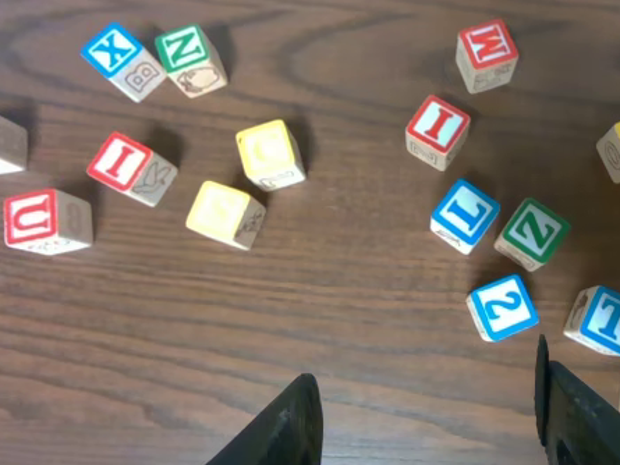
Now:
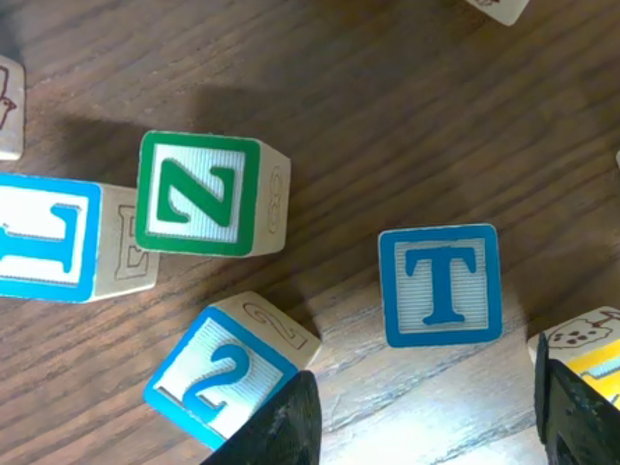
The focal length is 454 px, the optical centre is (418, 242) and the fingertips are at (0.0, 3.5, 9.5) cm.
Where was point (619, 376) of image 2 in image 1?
out of view
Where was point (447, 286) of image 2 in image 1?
[616, 320]
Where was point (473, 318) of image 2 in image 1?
[619, 341]
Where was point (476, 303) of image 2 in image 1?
out of view
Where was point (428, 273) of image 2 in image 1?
[611, 311]
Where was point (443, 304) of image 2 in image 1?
[611, 326]
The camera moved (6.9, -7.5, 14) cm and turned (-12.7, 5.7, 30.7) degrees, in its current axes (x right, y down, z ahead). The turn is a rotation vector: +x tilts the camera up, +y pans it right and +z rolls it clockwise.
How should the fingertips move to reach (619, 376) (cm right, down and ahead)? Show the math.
Same point in image 1: out of view, so can't triangulate
Depth by eye ≈ 11.5 cm
Right of the camera = (x - centre x) · depth / focal length = (619 - 418) · 11.5 / 454 = 5.1 cm
Down from the camera = (y - centre y) · depth / focal length = (376 - 242) · 11.5 / 454 = 3.4 cm
Offset = (right, down, depth) - fingertips = (5.1, 3.4, 11.5) - (0.0, 3.5, 9.5) = (5.1, -0.1, 2.0) cm
Between the fingers? no
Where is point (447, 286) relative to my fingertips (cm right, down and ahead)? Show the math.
Same point in image 1: (616, 320)
Lens distortion: small
Corrected for the turn = (616, 320) rotated by (12.7, -5.7, -30.7) degrees = (554, 125)
Shift in y = 125 - 286 = -161 px
Pixels from centre = 125 - 242 = -117 px
Depth = (focal length · move down - pixels from centre · move ahead) / shift = (454 · (-7.5) - (-117) · 14) / (-161) = (-3405 - (-1638)) / (-161) = -1767 / (-161) = 11.0 cm
Right of the camera = (x - centre x) · depth / focal length = (447 - 418) · 11.0 / 454 = 0.7 cm
Down from the camera = (y - centre y) · depth / focal length = (286 - 242) · 11.0 / 454 = 1.1 cm
Offset = (right, down, depth) - fingertips = (0.7, 1.1, 11.0) - (0.0, 3.5, 9.5) = (0.7, -2.4, 1.5) cm
Between the fingers? no
